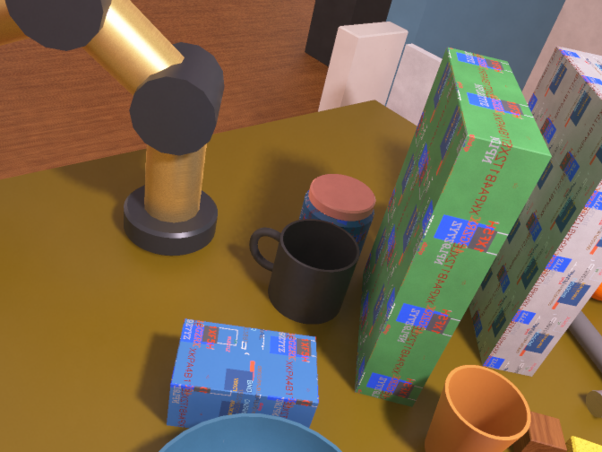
The scene depth at the cup at (480, 409) is 0.52m.
As the crow flies, the cup at (480, 409) to the box at (445, 221) is 0.21m.
The box at (445, 221) sits 0.42m from the camera.
When the surface at (31, 22) and the surface at (122, 288) are compared by camera distance, the farther is the surface at (122, 288).
Between the surface at (70, 444) and the surface at (569, 334), the lens is nearest to the surface at (70, 444).
The camera is separated from the surface at (518, 346) by 0.60m.
Between the surface at (191, 185) and the surface at (432, 130), the more distant from the lens is the surface at (191, 185).
